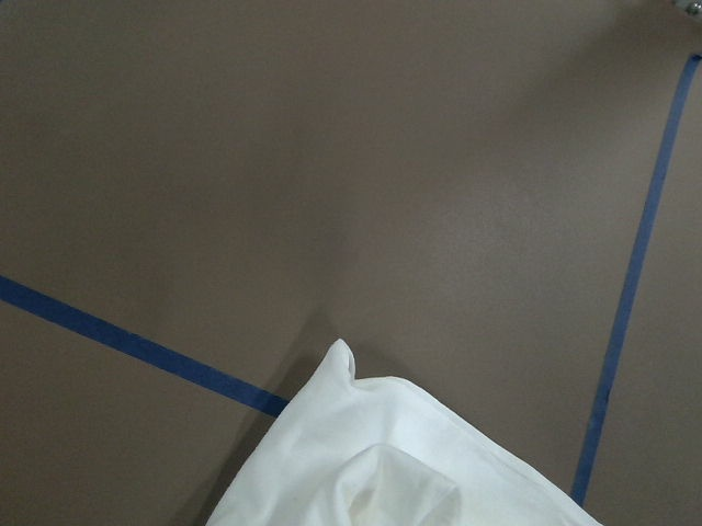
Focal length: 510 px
[request] Which sits in front relative to the camera, the spot at (414, 92) or the spot at (113, 39)?
Options: the spot at (414, 92) | the spot at (113, 39)
[reply] the spot at (113, 39)
[request] Need depth of the spot at (45, 480) from the camera.
Options: 8.9 inches | 15.6 inches
[reply] 8.9 inches
[request] the depth at the spot at (398, 52)?
Options: 23.3 inches | 12.4 inches
[reply] 12.4 inches
[request] Please give distance of the spot at (113, 39) from the spot at (319, 114).
Options: 8.9 inches | 1.2 inches | 4.5 inches | 2.3 inches
[reply] 4.5 inches
[request] What's the camera's distance to the spot at (319, 114)?
Options: 11.5 inches | 7.8 inches
[reply] 11.5 inches
[request] What's the camera's distance to the spot at (217, 455)?
Options: 2.2 inches | 9.7 inches | 4.7 inches
[reply] 9.7 inches
[request] Depth of the spot at (344, 460) from the viewer?
Options: 9.5 inches | 19.1 inches
[reply] 9.5 inches
